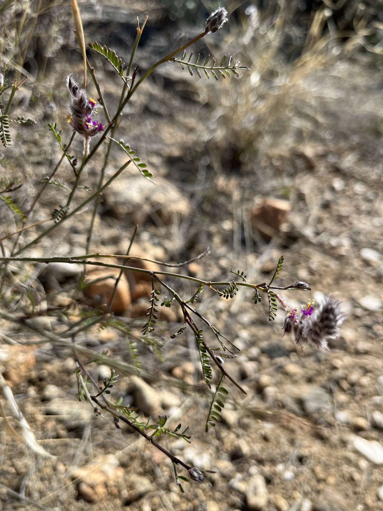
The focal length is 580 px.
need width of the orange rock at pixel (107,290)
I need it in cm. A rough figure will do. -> 4 centimeters.
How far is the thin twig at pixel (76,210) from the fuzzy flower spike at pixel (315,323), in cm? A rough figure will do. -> 11 centimeters.
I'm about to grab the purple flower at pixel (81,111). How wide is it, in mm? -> 11 millimeters.
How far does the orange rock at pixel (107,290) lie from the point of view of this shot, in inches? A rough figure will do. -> 16 inches.
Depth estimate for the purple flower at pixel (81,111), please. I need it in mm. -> 222 millimeters.
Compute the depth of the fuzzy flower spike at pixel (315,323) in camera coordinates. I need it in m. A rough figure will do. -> 0.22 meters.
